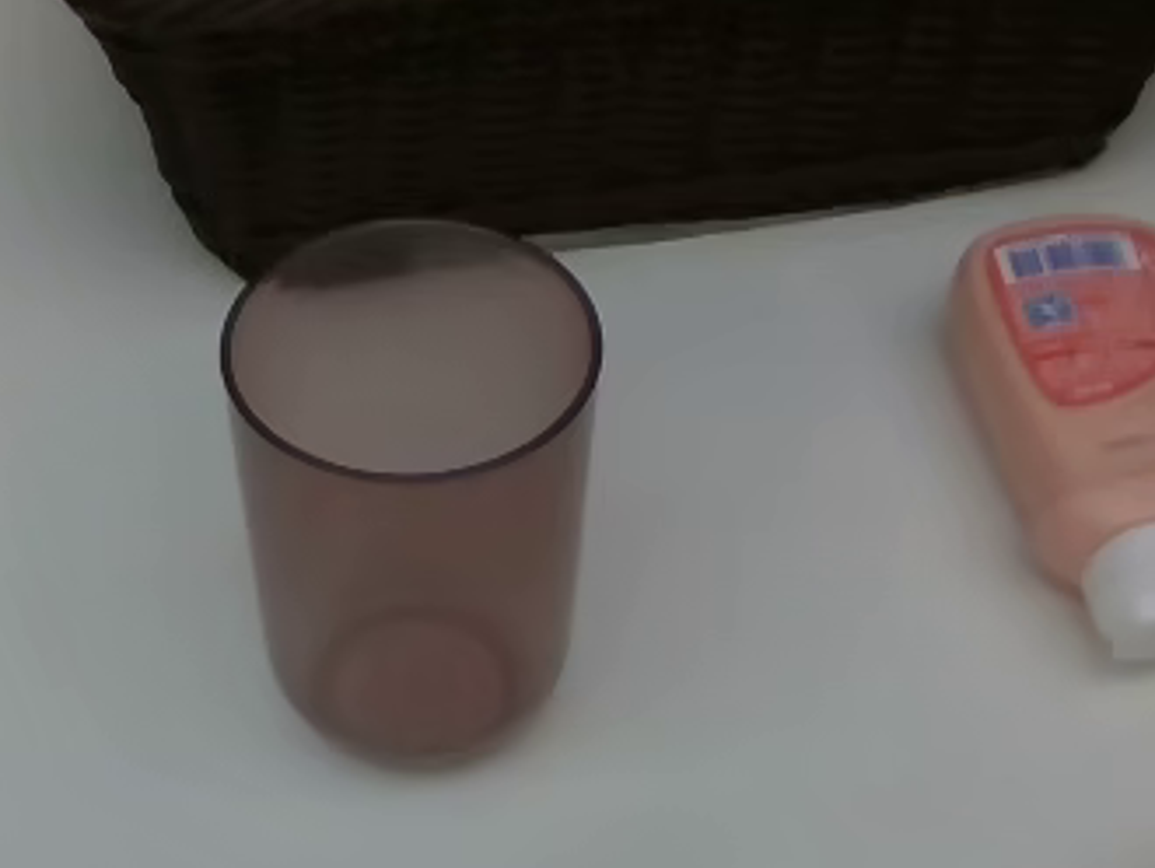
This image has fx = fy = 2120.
1. If I'm looking into the lens and want the cup moved next to the tube, do I move it to my left or right?
left
2. If the cup were turned to face the tube, would it be facing to the right or left in the photo?
right
